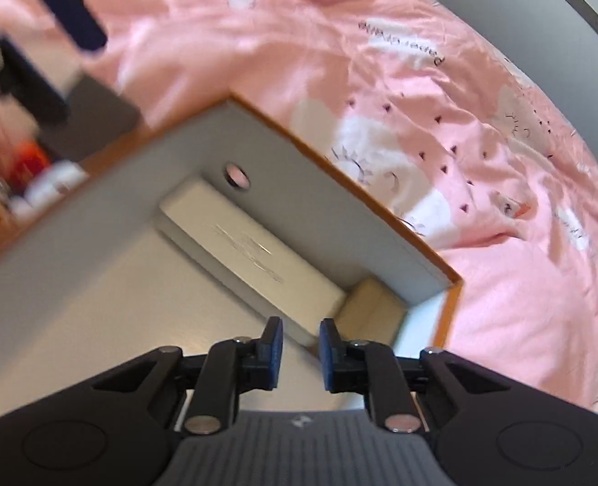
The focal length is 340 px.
Query: In this photo, does the spot at pixel <451, 170> lie less than 20 cm from the point the shot was taken from? Format: JSON
Result: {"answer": false}
Query: What is the distance between the spot at pixel <567, 268> and the spot at pixel <286, 122>, measured point to point? Use cm. A rough figure will do. Format: JSON
Result: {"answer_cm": 53}
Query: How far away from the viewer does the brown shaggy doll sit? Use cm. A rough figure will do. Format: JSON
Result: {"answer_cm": null}
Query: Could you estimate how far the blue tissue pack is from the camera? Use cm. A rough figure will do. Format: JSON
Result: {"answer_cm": null}
Query: How far is the small brown carton from where the picture was taken? Use cm. A rough figure will do. Format: JSON
Result: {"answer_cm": 25}
